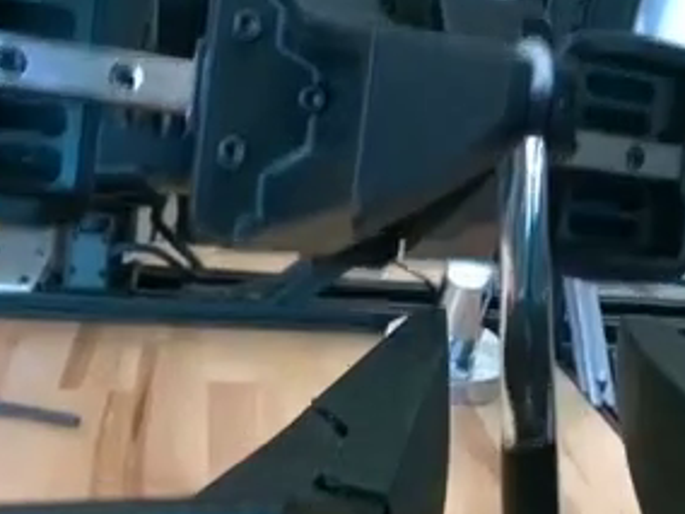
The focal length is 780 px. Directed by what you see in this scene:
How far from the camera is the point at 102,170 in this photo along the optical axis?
16.7cm

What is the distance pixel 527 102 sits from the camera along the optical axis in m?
0.10

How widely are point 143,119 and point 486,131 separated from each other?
88 mm

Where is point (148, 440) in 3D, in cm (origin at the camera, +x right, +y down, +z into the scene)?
(-10.5, 10.2, 46.7)

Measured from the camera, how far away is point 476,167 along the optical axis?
108 millimetres

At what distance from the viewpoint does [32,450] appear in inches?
17.59

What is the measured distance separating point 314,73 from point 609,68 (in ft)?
0.28

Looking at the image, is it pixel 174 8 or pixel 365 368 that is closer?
pixel 365 368

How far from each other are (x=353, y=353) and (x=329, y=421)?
0.52 metres

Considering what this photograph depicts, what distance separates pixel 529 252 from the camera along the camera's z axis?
0.10 meters

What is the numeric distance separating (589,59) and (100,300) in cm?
46.9

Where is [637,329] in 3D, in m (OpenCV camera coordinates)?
(0.038, 0.009, 0.096)

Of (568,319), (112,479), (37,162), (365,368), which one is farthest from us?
(568,319)

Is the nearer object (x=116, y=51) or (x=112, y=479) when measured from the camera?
(x=116, y=51)

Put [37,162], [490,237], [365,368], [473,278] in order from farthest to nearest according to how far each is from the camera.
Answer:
1. [473,278]
2. [37,162]
3. [490,237]
4. [365,368]

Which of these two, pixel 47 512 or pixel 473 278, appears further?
pixel 473 278

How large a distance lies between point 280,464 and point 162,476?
392 millimetres

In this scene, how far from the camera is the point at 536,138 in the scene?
0.326ft

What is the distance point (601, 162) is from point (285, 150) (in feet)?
0.27

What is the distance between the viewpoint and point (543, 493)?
106mm

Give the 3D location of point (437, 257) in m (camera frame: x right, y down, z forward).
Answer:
(0.019, 0.000, 0.154)

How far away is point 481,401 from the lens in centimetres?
55.0

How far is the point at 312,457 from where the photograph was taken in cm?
6.8
